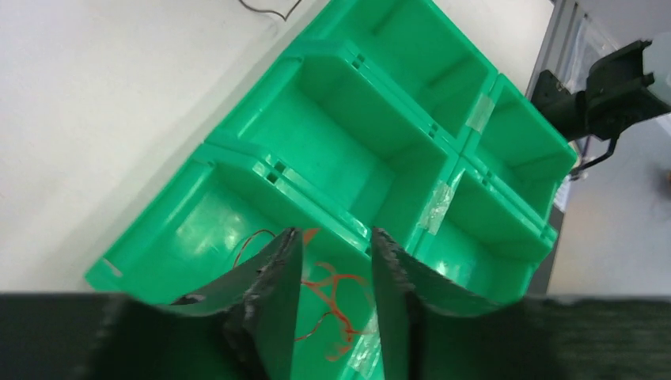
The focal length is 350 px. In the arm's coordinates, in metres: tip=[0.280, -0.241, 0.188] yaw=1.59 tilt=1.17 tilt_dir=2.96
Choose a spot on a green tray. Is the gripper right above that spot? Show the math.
Green tray: at (316, 55)
Where the gripper would land: (257, 256)
Gap right in the image ≈ 0.025 m
Gap up in the image ≈ 0.162 m
Image right, in the arm's axes = (cos(yaw), sin(yaw)) = (cos(1.59), sin(1.59)) = (-0.019, 1.000)
Image up, in the arm's axes = (-sin(yaw), cos(yaw)) = (-1.000, -0.019)
Move = gap right × image right + gap up × image up = 0.025 × (-0.019, 1.000) + 0.162 × (-1.000, -0.019) = (-0.162, 0.022) m
New position = tip + move = (0.280, -0.241) + (-0.162, 0.022) = (0.118, -0.219) m
Length of the move = √((-0.162)² + 0.022²) = 0.163 m
Lined up (within 0.02 m)? 0.163 ≥ 0.02, so no
